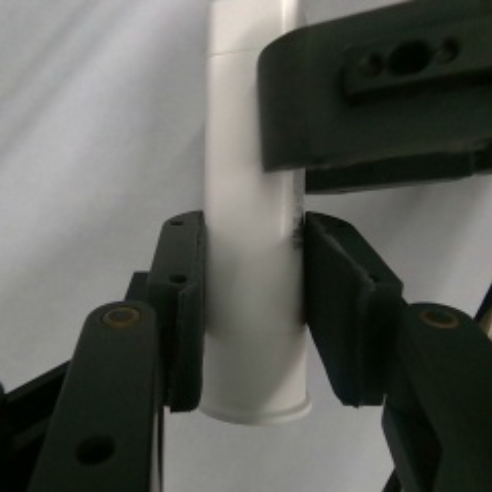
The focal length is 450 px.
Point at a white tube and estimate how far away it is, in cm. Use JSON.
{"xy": [255, 394], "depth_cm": 8.8}
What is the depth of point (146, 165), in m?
0.130
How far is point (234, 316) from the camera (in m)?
0.094
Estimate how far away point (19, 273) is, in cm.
11.8
